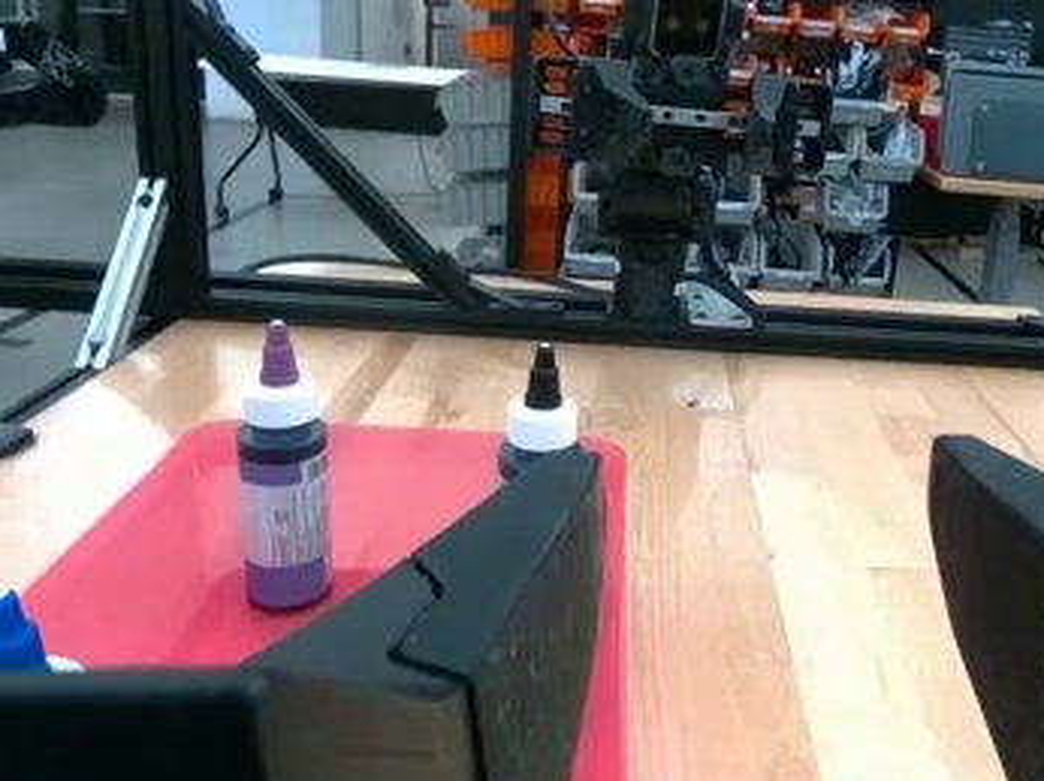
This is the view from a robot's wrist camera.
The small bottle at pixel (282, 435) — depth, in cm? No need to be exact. 38
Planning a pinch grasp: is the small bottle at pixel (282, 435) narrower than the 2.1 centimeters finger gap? No
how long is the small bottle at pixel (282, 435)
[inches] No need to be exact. 5
